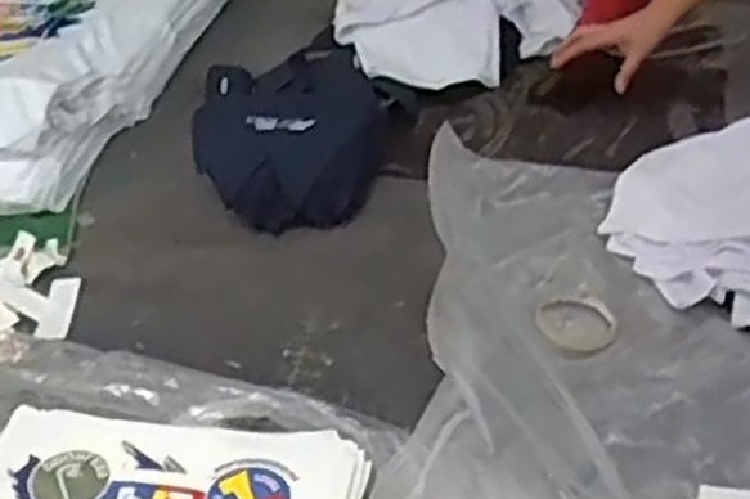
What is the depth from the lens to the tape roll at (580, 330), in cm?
108.2
